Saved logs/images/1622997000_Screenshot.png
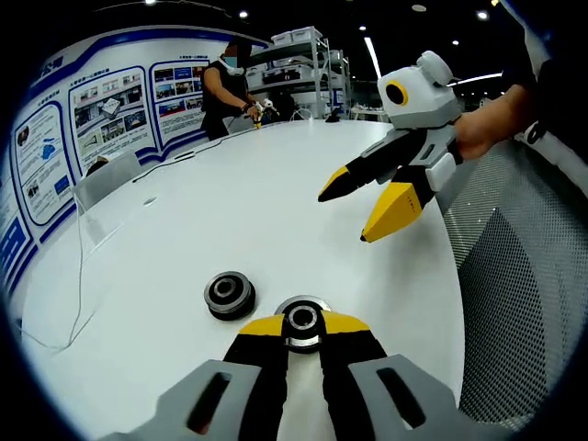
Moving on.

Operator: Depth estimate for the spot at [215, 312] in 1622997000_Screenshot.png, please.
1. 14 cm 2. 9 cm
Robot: 1
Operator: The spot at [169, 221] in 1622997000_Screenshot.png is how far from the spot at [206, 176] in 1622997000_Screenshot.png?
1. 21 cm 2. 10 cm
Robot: 1
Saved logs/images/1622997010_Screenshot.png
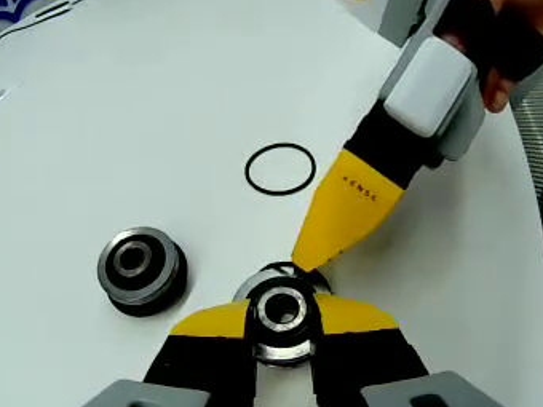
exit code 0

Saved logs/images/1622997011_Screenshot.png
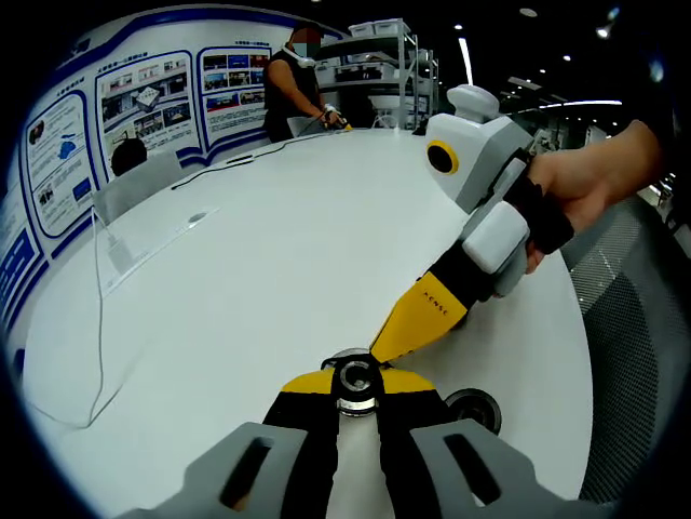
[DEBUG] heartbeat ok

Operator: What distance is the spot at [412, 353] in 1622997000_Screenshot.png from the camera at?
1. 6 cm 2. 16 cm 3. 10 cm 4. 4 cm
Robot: 3
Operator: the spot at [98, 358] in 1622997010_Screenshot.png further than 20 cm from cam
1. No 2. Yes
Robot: 1
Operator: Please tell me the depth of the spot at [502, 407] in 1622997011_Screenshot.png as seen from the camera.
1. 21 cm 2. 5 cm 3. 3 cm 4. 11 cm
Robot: 4
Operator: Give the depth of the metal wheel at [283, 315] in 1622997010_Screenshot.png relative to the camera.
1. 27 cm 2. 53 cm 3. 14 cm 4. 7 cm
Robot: 3
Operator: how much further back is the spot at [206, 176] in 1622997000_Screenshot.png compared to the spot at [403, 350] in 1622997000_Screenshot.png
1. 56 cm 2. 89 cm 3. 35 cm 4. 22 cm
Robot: 3
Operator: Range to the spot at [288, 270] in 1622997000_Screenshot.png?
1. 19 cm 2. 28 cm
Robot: 1
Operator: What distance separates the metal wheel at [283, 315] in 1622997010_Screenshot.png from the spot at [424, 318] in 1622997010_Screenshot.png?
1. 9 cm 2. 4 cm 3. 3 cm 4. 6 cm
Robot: 4
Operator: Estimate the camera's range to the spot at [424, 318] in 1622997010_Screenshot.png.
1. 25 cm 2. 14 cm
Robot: 2
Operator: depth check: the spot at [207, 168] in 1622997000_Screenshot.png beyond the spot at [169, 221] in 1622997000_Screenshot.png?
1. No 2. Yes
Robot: 2
